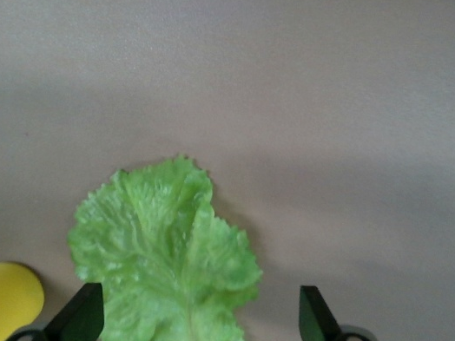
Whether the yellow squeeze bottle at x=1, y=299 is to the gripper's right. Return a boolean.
False

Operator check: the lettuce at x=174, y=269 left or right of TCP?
My answer: left.

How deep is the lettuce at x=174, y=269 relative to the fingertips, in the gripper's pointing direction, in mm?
About 40 mm.

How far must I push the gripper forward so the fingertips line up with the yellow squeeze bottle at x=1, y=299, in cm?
About 3.0 cm, forward only.

